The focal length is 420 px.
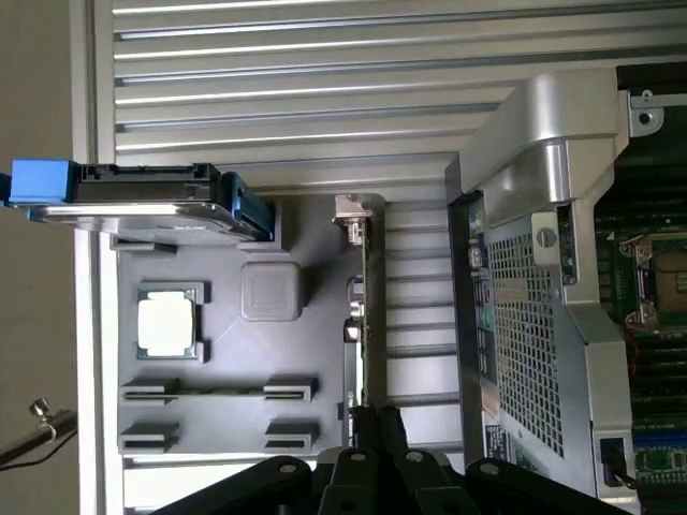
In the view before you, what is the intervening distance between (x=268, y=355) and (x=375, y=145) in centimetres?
19.5

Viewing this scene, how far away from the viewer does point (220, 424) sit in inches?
13.28

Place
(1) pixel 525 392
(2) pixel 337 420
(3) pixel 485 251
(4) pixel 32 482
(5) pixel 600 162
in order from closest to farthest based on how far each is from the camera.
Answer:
(5) pixel 600 162 < (1) pixel 525 392 < (3) pixel 485 251 < (2) pixel 337 420 < (4) pixel 32 482

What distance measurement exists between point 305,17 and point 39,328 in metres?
1.330

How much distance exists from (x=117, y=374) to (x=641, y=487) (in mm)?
419

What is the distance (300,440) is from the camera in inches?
12.38

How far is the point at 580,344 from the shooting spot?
7.05 inches

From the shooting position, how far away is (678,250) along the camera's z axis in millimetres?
324

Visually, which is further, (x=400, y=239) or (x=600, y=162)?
(x=400, y=239)

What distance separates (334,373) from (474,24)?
1.045 ft

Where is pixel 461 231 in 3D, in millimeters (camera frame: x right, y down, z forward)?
(93, -25, 331)

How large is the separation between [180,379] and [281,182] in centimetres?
18.1

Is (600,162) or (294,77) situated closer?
(600,162)

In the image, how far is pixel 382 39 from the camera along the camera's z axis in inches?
14.15

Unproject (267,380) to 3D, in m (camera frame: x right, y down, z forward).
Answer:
(-0.060, 0.095, 0.340)

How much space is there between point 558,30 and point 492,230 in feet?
0.686

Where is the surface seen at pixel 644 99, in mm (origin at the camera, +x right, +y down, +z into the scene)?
(130, -71, 180)

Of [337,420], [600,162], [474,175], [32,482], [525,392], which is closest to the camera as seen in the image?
[600,162]

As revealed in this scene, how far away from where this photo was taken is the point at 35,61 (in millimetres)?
1329

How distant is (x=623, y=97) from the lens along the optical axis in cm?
18.1

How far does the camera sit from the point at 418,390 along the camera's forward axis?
0.344 meters

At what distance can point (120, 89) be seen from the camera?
361 mm

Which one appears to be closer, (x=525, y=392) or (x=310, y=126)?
(x=525, y=392)
